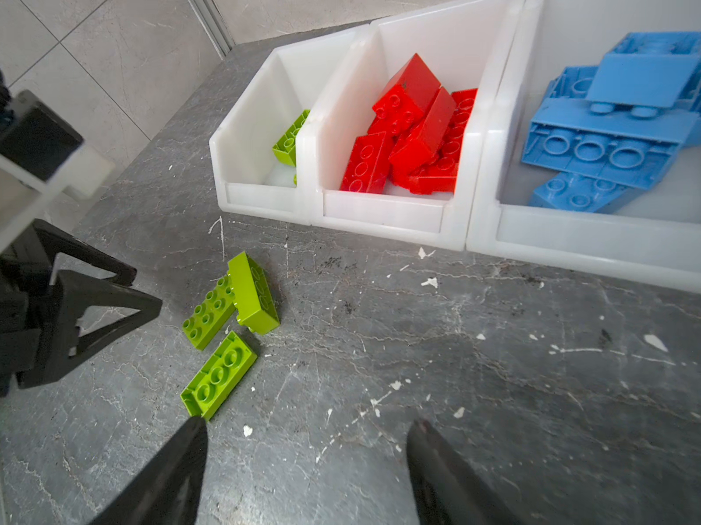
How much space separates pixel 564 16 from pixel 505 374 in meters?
0.231

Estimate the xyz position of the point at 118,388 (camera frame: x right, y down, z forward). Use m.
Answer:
(-0.230, 0.117, 0.261)

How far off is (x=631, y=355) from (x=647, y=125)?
0.355 feet

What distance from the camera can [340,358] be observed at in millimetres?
216

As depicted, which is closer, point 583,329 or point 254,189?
point 583,329

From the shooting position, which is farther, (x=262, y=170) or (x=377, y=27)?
(x=262, y=170)

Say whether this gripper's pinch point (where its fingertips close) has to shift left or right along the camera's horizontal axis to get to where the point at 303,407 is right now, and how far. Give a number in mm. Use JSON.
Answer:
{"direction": "left", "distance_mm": 20}

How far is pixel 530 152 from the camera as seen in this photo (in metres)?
0.214

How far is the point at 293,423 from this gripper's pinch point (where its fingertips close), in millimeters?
125

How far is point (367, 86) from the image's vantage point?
27.0 cm

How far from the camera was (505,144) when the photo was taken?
17.2 cm

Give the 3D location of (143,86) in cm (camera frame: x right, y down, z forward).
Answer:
(-44.4, -35.3, 56.9)

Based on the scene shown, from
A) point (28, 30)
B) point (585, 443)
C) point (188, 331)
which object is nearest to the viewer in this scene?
point (585, 443)

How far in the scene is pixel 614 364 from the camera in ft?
0.576

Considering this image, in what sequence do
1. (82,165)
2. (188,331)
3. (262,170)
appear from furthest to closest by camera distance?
(262,170), (188,331), (82,165)

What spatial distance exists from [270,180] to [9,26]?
520mm

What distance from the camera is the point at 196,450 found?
79mm

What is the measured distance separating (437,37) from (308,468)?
328mm

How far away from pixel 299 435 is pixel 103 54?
721 mm

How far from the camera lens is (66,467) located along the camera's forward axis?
0.234 metres

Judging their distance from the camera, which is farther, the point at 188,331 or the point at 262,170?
the point at 262,170

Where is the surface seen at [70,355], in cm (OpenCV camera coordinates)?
(-17.8, 5.6, 16.4)

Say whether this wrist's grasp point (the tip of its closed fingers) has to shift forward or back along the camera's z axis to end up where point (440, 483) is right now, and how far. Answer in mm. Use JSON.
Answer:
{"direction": "back", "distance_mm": 18}

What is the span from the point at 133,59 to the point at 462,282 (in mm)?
735

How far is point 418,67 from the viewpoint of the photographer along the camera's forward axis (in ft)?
0.790

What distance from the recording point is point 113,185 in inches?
19.57

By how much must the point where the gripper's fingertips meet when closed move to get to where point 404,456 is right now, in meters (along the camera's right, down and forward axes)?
(0.045, 0.056, 0.085)
